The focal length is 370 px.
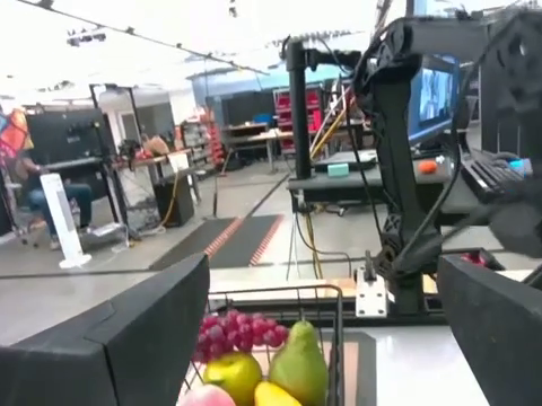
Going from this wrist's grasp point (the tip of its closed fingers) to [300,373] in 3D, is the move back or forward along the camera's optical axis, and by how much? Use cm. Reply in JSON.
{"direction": "forward", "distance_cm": 30.5}

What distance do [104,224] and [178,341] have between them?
4361mm

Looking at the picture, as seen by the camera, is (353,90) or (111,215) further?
(111,215)

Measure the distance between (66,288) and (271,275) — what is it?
5.635ft

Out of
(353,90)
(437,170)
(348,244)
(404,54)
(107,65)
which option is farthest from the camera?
(107,65)

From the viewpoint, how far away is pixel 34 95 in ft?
15.17

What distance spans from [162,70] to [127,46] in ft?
1.62

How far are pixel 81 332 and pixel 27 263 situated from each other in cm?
447.8

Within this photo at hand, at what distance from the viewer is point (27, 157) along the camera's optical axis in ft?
12.30

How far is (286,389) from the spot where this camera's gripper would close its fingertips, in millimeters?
355

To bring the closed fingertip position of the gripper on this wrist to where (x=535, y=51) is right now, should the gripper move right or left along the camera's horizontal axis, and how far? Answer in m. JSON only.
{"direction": "right", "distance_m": 0.205}

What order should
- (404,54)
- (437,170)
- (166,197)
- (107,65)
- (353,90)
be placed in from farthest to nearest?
(107,65)
(166,197)
(437,170)
(353,90)
(404,54)

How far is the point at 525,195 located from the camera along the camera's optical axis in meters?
0.32

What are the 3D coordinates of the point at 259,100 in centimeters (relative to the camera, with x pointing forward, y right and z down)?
(531.2, -16.5, -147.4)

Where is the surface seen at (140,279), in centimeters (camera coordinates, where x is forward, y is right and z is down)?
(296.5, -103.5, 60.8)

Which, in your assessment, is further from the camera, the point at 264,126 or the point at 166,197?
the point at 264,126

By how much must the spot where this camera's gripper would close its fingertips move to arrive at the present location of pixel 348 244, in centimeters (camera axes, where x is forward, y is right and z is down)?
(294.1, 63.7, 32.7)

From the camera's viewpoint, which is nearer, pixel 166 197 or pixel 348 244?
pixel 348 244

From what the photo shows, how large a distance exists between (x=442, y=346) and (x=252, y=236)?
3.04 metres

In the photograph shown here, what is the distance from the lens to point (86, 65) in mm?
4698

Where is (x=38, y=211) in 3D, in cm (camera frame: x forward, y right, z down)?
(383.3, -235.5, 8.7)

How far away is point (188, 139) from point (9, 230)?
7.722 feet

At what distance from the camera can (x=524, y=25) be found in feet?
0.97

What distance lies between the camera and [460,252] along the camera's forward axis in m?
1.61

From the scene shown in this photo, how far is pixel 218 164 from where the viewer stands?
17.232ft

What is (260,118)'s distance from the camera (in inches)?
210.92

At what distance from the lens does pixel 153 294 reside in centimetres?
7.9
